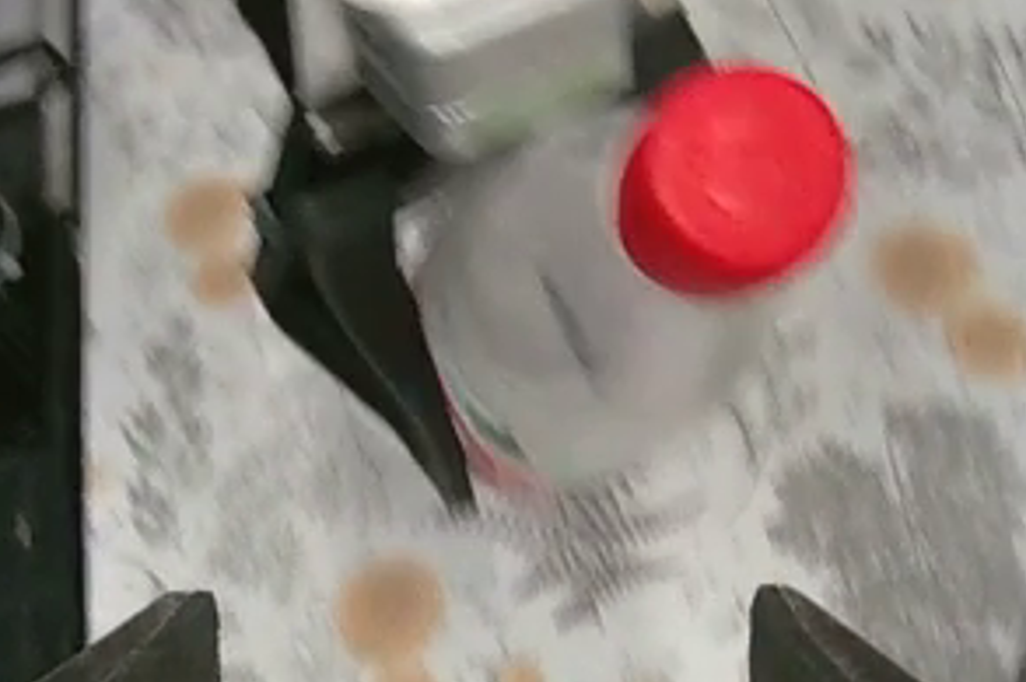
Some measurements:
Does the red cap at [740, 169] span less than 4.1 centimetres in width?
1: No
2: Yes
2
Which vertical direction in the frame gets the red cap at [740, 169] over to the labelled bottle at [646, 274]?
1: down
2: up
1
